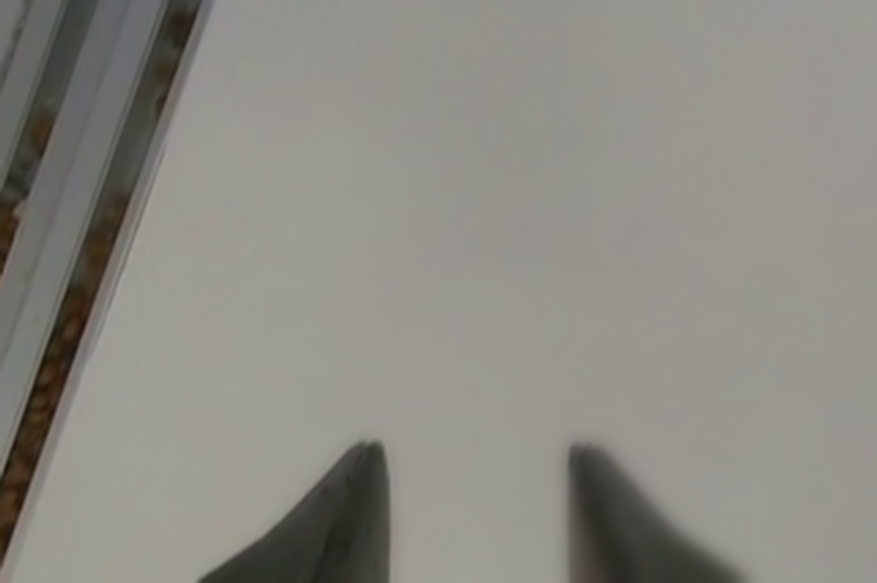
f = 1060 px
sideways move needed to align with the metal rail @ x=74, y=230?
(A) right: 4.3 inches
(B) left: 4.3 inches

(B)

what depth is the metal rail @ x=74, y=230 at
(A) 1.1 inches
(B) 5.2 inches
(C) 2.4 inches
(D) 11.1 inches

(D)

